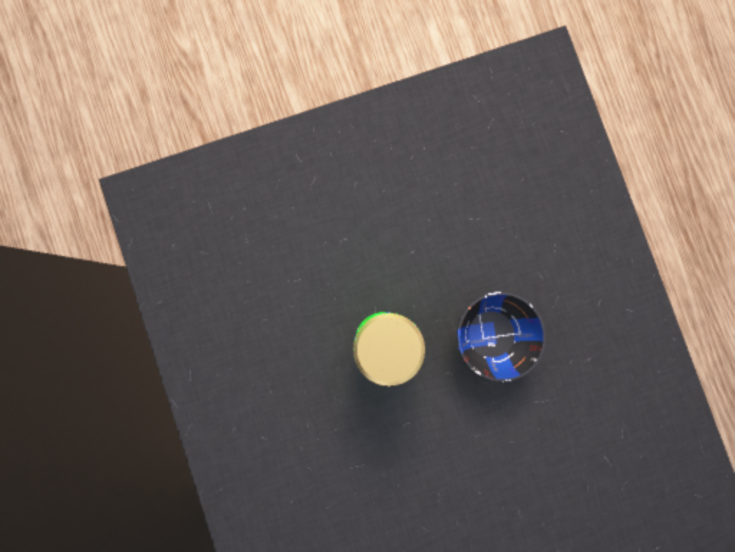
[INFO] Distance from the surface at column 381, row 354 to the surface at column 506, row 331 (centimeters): 19.2 cm
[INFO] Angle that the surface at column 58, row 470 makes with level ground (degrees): 90 deg
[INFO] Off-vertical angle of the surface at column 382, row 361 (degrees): 90 deg
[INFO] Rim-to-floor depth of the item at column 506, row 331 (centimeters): 4.4 cm
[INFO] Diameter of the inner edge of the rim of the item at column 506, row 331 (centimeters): 9.7 cm
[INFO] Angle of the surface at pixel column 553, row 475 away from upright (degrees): 90 deg
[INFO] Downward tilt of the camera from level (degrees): 86 deg
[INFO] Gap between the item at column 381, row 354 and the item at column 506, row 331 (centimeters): 4.5 cm
